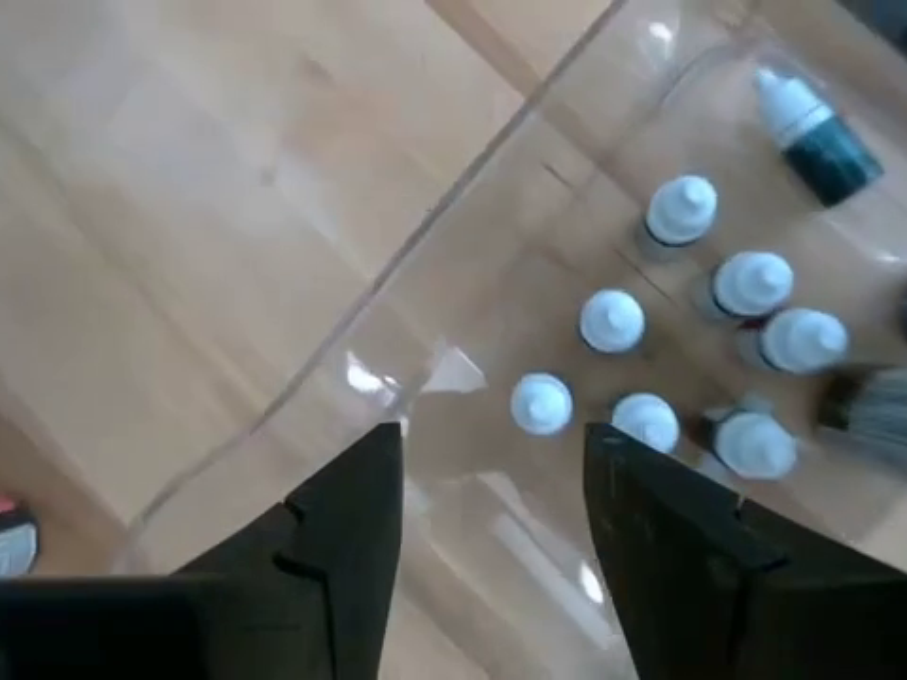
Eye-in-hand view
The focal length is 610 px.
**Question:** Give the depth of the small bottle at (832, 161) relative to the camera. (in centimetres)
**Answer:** Approximately 18.6 centimetres.

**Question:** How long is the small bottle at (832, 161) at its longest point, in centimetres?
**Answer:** 5.2 centimetres end to end.

